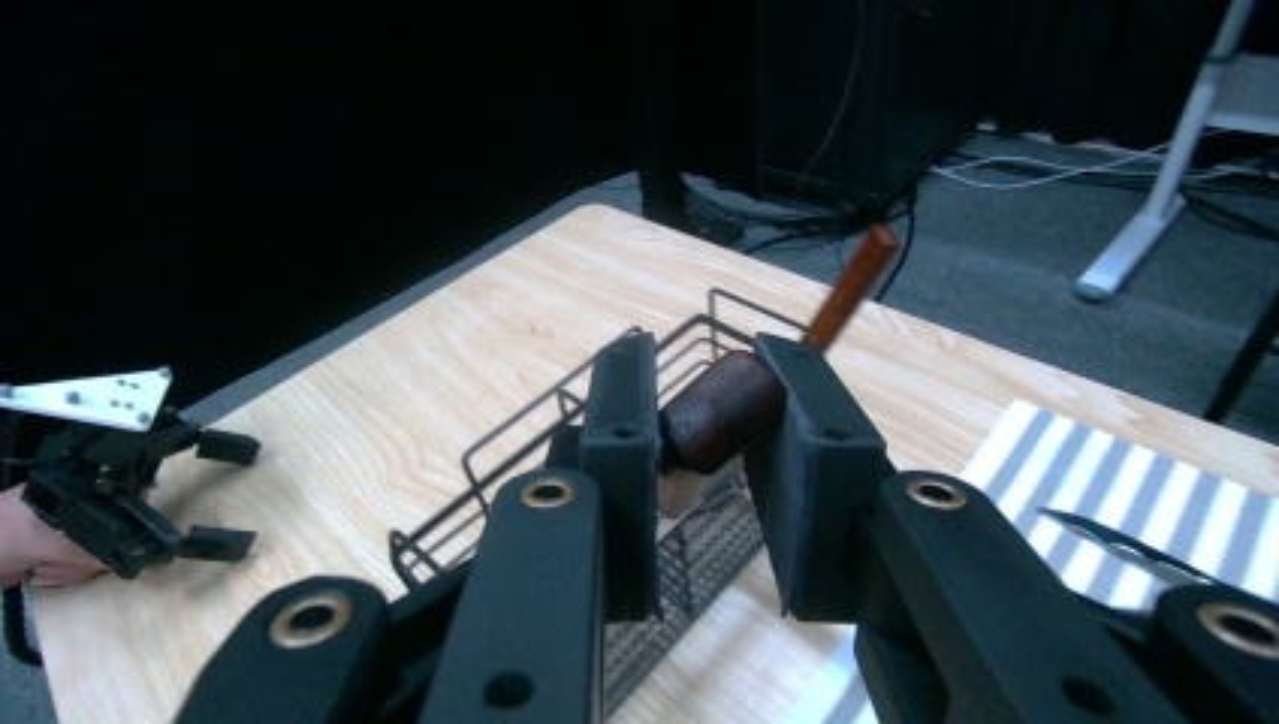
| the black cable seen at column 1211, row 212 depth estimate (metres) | 1.590 |
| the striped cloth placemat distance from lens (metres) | 0.415 |
